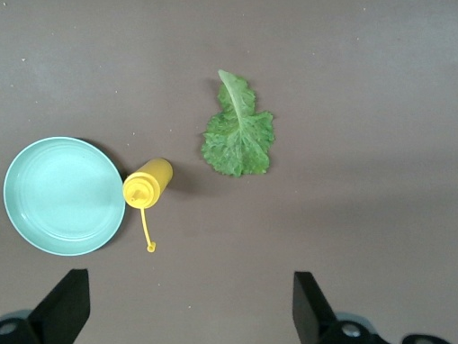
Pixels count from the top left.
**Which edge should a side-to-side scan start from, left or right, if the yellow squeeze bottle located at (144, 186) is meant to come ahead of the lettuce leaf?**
Left

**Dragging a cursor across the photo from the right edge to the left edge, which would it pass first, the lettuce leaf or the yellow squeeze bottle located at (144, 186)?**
The lettuce leaf

